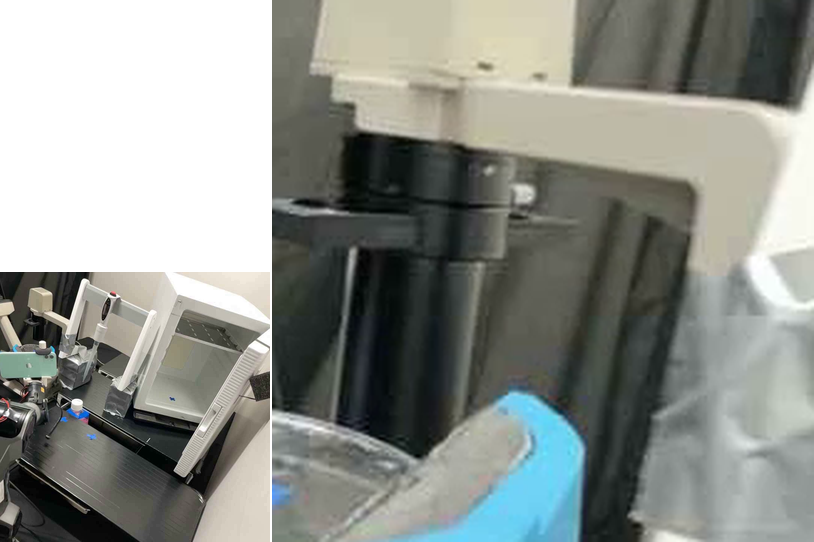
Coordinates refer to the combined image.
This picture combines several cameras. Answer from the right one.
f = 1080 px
What distance separates the spot at (536,51) from the spot at (631,3)? I need it in centimeters. No need to be exact. around 83cm
Tell me how far into the scene the spot at (482,33) sits, measured from the camera. I need it in centimeters. No need to be exact. around 32cm
Depth to the spot at (536,51), please. I need it in centimeters. No need to be exact. around 34cm
What's the spatial distance between the spot at (625,339) and the spot at (415,165)? I need it in centimeters. No need to be exact. around 83cm
Give me the range from the camera to the spot at (688,428). I need it in centimeters. No need to be exact. around 24cm
